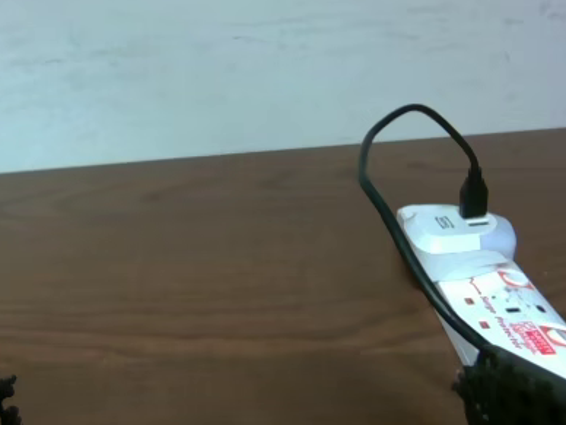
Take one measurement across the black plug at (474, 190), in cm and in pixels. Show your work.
Real span ~ 3.3 cm
Opposite edges: (474, 168), (474, 216)
Span in the image = 216 - 168 = 48 px
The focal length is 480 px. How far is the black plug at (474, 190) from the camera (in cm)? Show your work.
Depth = focal length * real span / span in the image = 480 * 3.3 / 48 = 33.0 cm
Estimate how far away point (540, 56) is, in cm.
53.0
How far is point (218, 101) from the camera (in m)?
0.582
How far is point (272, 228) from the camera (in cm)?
44.8
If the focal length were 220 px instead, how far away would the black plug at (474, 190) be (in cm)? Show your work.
Depth = focal length * real span / span in the image = 220 * 3.3 / 48 = 15.1 cm
